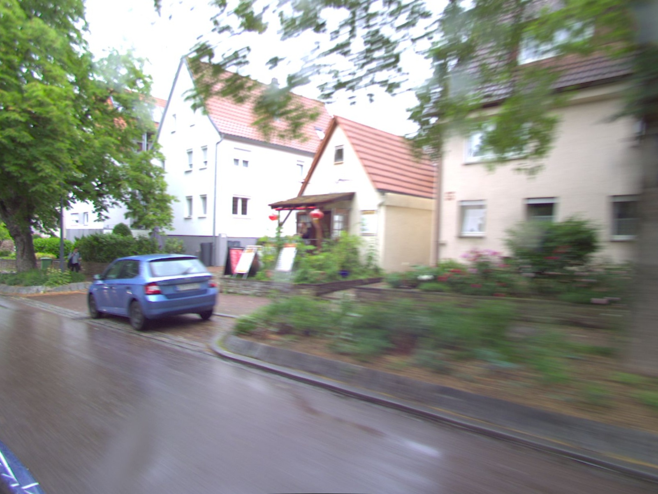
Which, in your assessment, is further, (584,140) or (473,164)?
(473,164)

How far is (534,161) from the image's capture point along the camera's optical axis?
36.9 feet

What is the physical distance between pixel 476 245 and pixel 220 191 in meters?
14.3

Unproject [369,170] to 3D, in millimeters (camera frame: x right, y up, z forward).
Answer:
(1396, 2560, 14209)

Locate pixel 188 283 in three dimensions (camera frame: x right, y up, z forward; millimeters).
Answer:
(-2856, -715, 8329)

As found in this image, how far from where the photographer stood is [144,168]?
1713cm

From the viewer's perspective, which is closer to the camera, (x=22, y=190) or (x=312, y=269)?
(x=312, y=269)

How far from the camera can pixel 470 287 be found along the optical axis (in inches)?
334

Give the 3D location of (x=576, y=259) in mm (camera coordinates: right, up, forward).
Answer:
(4430, -225, 7429)

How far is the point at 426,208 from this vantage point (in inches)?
619

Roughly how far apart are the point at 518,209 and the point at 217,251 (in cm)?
1445

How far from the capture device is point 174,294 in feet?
25.9

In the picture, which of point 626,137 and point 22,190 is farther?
point 22,190

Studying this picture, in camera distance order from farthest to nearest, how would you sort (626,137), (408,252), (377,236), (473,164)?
1. (408,252)
2. (377,236)
3. (473,164)
4. (626,137)

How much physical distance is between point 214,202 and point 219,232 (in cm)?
151

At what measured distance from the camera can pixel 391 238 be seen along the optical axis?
14380 millimetres

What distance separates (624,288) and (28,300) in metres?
16.6

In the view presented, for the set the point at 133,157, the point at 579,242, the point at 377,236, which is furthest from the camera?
the point at 133,157

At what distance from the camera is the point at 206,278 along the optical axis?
27.9ft

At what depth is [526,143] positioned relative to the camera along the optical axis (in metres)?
8.59

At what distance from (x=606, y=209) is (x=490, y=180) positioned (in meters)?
2.99

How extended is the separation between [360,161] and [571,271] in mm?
8096

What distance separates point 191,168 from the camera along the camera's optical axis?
925 inches
